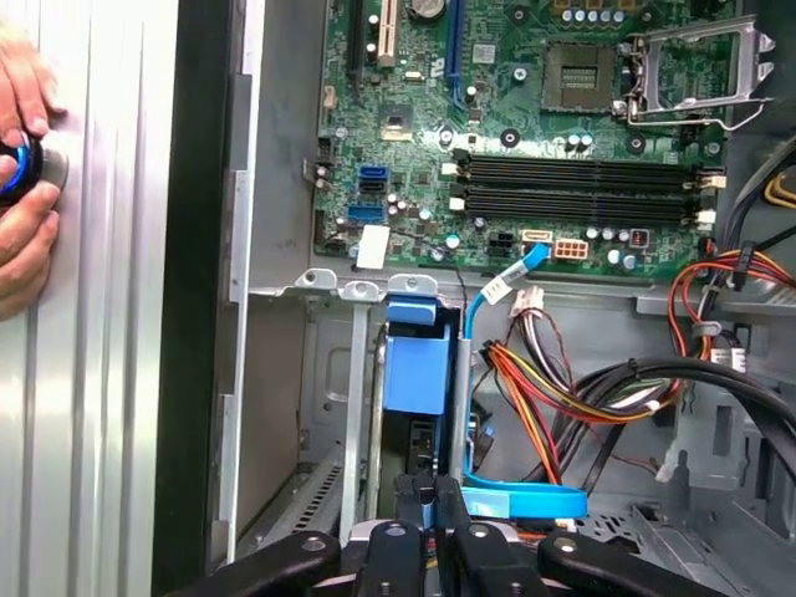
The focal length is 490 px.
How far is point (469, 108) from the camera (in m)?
0.305
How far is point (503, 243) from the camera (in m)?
0.297
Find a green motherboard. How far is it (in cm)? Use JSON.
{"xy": [513, 112], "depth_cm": 30.3}
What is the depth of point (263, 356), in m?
0.253
